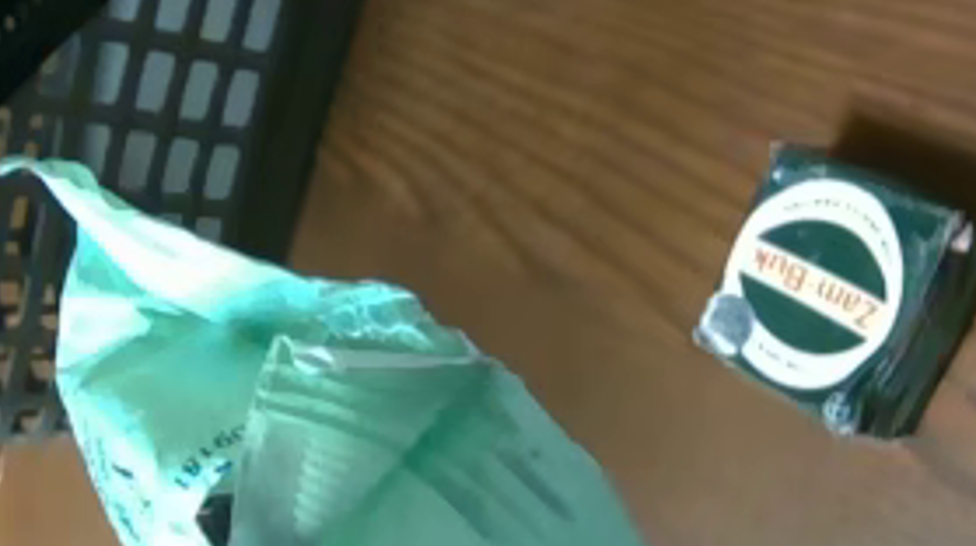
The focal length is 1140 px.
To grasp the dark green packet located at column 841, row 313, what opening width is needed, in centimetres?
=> Roughly 6.4 centimeters.
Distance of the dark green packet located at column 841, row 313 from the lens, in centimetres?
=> It's 29.5 centimeters away.
